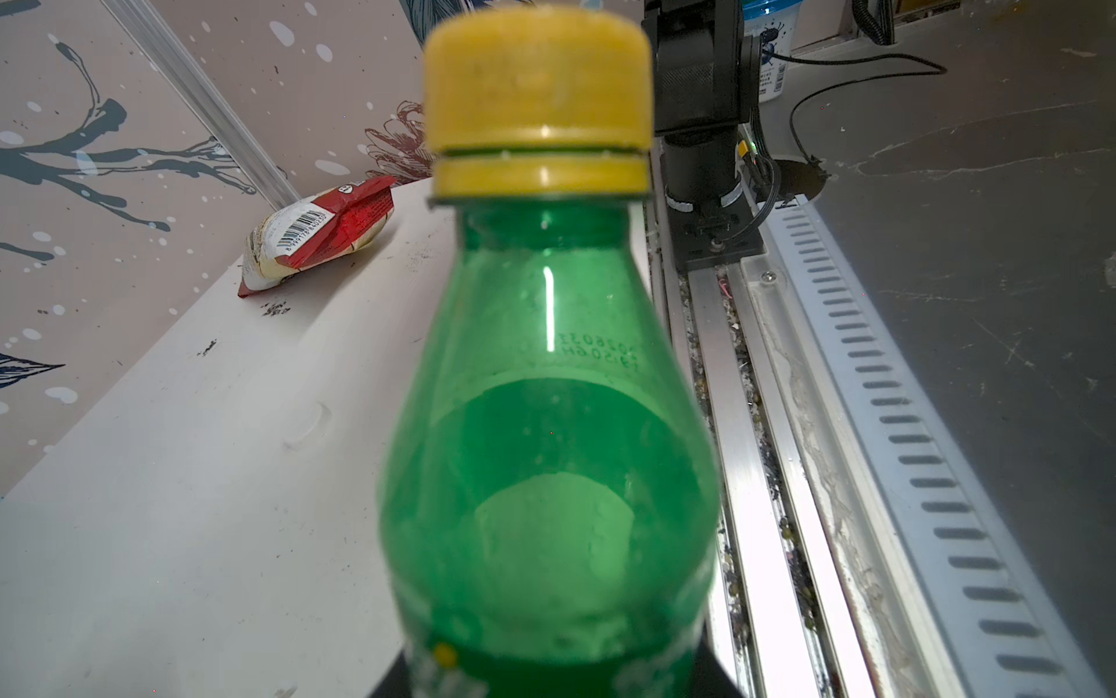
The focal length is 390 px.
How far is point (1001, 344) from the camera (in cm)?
22.3
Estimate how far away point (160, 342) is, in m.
0.571
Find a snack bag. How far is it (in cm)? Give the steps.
Position in the image: (335, 221)
Edge pixels: (300, 200), (327, 260)
Size in pixels = sqrt((327 - 300)^2 + (260 - 200)^2) = 66 px
Real size ≈ 7.4 cm
Depth = focal length * real size / size in pixels = 390 * 7.4 / 66 = 43.7 cm
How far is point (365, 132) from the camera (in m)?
0.699
